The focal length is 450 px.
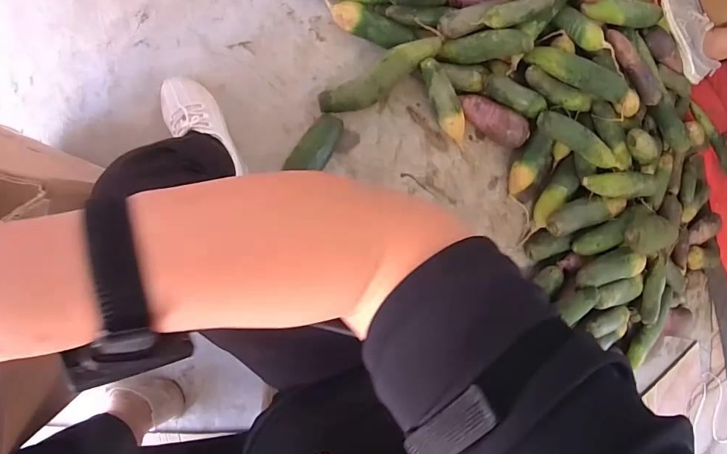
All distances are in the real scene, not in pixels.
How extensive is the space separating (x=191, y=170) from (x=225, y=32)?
50.1 cm

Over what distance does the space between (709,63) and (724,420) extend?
3.369ft

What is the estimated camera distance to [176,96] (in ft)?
2.23

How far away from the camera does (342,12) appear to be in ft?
2.41

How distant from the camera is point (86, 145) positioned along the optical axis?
71.5 cm

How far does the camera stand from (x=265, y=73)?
2.468ft

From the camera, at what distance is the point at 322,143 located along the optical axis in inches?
28.42

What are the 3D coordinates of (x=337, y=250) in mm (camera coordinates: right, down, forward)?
(-10, 9, 174)

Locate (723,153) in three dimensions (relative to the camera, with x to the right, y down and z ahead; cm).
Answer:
(94.9, -17.3, 89.3)

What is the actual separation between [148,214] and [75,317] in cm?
4.8

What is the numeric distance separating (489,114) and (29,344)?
763mm

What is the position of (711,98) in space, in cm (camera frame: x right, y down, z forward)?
(98.7, -33.6, 95.1)

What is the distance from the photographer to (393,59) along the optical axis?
71.5cm

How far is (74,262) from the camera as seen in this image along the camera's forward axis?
13.5 centimetres

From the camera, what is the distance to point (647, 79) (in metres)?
0.72

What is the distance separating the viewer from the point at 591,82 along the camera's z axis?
68.9 centimetres
